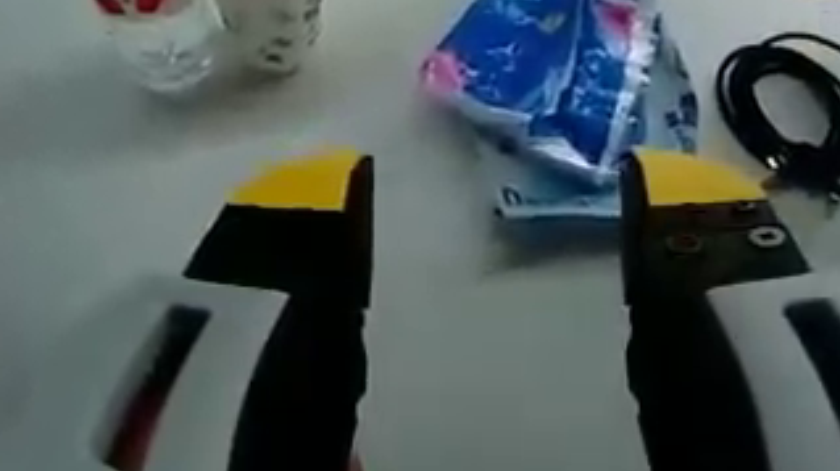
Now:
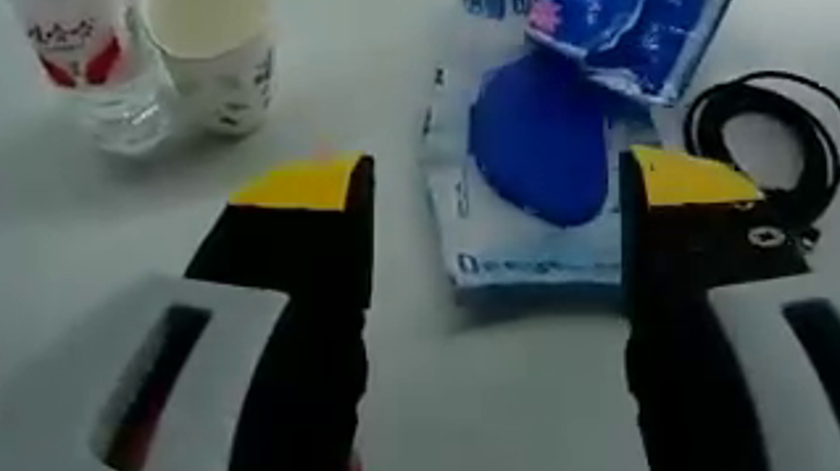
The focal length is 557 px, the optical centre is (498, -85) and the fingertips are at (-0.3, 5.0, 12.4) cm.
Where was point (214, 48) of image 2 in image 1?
out of view
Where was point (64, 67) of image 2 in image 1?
out of view
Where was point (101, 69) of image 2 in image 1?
out of view
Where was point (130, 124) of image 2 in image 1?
[173, 61]
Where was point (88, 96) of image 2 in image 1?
[135, 27]
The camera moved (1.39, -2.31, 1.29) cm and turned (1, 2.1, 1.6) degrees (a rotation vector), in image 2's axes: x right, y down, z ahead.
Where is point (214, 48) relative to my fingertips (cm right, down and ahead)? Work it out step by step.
In image 1: out of view, so can't triangulate
Depth by eye ≈ 22.9 cm
Right of the camera ≈ -13.2 cm
Down from the camera ≈ 6.2 cm
Offset = (right, down, depth) - fingertips = (-13.2, 6.2, 22.9) - (-0.3, 5.0, 12.4) = (-12.9, 1.2, 10.5) cm
Is that point where the fingertips would close? no
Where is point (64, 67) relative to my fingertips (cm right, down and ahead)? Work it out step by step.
In image 1: out of view, so can't triangulate
Depth by eye ≈ 17.5 cm
Right of the camera ≈ -18.3 cm
Down from the camera ≈ 6.4 cm
Offset = (right, down, depth) - fingertips = (-18.3, 6.4, 17.5) - (-0.3, 5.0, 12.4) = (-18.0, 1.4, 5.1) cm
Is that point where the fingertips would close? no
